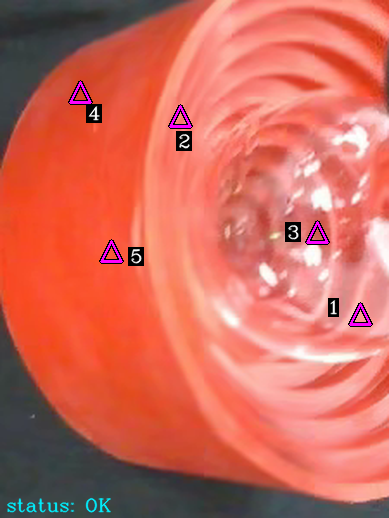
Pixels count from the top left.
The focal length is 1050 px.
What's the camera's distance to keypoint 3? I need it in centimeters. 17.9 centimetres
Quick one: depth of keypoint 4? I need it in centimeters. 18.4 centimetres
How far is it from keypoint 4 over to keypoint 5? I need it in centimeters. 3.5 centimetres
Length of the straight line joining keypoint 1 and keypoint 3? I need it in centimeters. 1.6 centimetres
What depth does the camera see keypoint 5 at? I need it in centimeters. 16.5 centimetres
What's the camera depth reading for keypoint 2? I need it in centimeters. 17.1 centimetres
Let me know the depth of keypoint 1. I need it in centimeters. 18.1 centimetres
